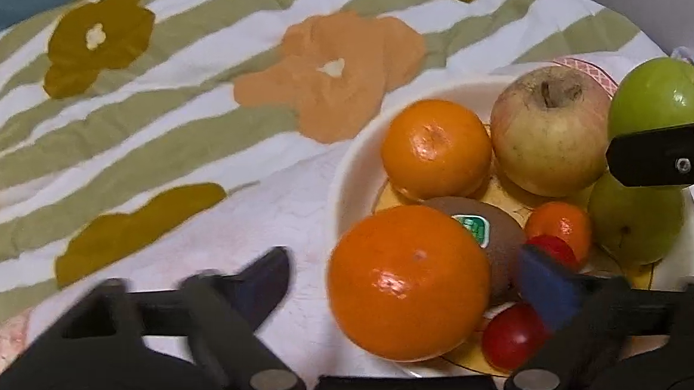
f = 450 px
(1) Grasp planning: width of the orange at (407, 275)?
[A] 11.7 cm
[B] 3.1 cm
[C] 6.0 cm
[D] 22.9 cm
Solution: [C] 6.0 cm
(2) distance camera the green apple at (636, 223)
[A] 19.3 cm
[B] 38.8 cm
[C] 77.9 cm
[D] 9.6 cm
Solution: [A] 19.3 cm
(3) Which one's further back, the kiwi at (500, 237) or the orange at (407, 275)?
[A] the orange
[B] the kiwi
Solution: [B] the kiwi
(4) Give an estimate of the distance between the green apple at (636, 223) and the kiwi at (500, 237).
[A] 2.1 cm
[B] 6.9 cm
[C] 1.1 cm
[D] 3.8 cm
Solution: [B] 6.9 cm
